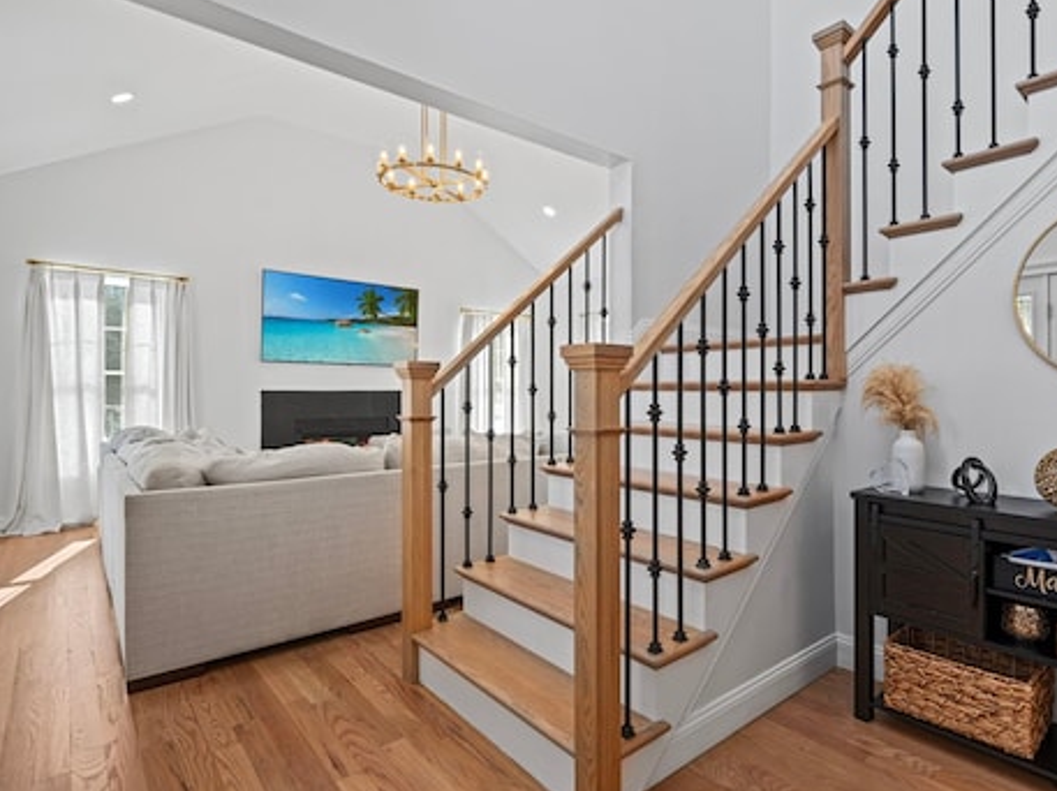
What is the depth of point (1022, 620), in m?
1.84
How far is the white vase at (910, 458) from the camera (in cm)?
213.3
